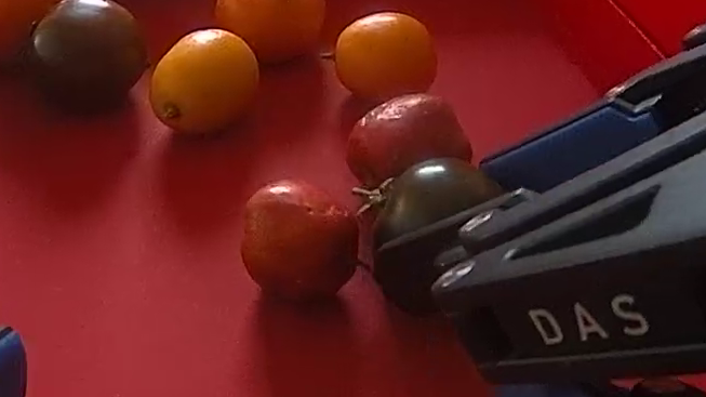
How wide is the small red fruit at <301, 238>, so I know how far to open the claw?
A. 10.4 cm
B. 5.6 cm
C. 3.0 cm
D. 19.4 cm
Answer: C. 3.0 cm
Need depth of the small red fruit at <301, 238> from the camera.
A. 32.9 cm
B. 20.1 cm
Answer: B. 20.1 cm
